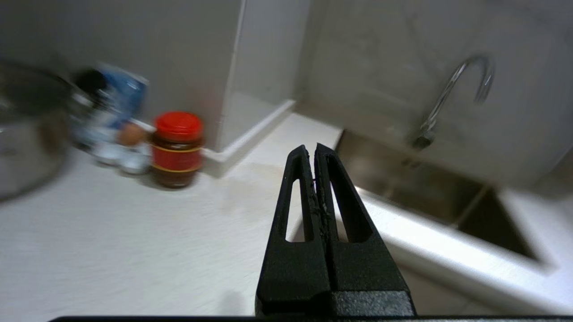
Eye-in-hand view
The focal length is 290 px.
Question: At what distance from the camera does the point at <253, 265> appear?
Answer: It's 0.389 meters away.

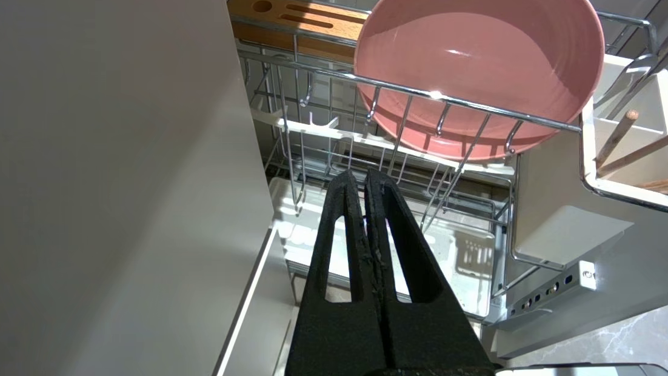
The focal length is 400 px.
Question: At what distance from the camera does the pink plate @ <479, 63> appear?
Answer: It's 0.375 meters away.

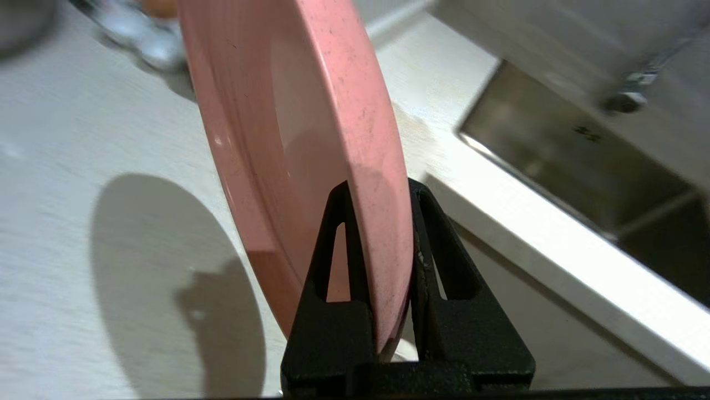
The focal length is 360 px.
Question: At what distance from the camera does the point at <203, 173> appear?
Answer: It's 0.339 meters away.

